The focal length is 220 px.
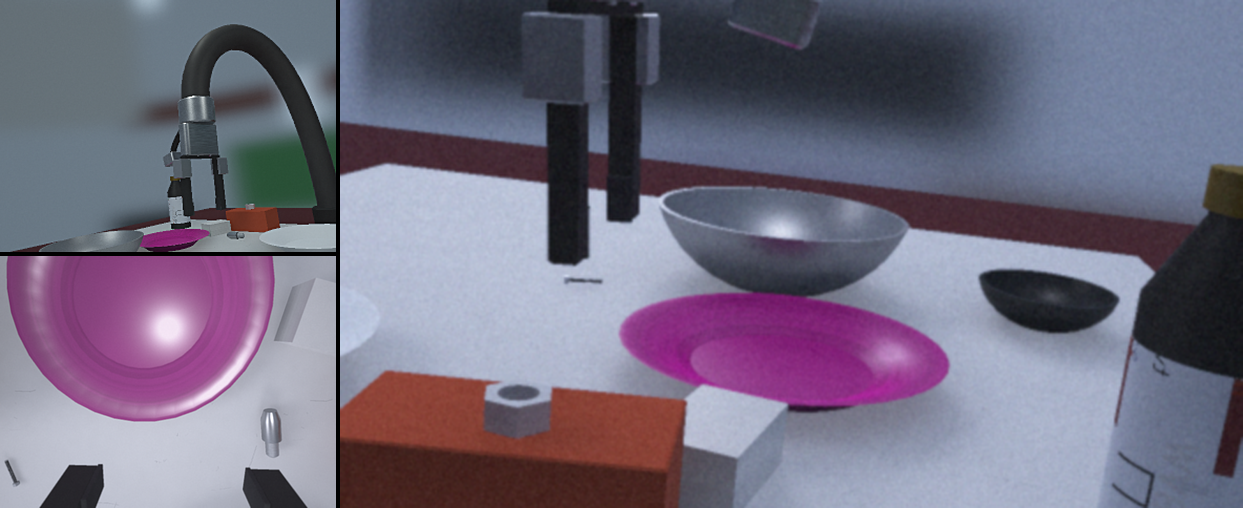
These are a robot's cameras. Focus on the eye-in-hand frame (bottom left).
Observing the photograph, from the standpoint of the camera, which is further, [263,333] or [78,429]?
[78,429]

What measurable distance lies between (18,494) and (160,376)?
163 millimetres

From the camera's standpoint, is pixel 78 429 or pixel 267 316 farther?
pixel 78 429

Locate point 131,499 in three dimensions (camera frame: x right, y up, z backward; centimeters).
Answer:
(-3.2, -10.0, -19.0)

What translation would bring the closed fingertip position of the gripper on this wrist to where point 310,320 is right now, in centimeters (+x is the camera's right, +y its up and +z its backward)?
(8.1, 8.4, -1.9)

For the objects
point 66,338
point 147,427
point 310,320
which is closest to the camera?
point 310,320

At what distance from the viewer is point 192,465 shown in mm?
182

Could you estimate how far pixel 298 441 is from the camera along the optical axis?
0.175m

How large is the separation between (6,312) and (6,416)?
0.081 metres

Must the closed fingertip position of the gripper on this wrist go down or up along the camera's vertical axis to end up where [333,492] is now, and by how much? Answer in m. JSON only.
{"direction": "down", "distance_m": 0.044}

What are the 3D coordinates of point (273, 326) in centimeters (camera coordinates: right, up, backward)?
(7.4, 3.9, -15.7)

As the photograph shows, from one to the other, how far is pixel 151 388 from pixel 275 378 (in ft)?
0.302

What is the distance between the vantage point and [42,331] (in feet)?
0.485

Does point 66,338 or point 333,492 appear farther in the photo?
point 333,492

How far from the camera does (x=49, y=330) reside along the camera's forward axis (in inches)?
5.86

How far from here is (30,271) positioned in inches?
5.49

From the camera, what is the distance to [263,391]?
16.7cm

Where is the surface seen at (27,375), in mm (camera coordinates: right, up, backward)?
(-107, 5, -169)

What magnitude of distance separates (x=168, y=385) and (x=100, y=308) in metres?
0.072

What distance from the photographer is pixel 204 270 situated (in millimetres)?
146

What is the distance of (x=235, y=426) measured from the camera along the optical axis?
0.174 m

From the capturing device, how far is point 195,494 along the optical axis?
187mm

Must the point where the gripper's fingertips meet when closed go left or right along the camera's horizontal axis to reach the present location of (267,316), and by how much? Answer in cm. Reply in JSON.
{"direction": "right", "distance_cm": 5.9}

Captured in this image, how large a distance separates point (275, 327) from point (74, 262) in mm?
143

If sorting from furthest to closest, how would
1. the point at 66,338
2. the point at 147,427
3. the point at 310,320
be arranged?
the point at 147,427
the point at 66,338
the point at 310,320

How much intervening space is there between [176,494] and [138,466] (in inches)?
1.61

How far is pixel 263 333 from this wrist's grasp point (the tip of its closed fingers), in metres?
0.102
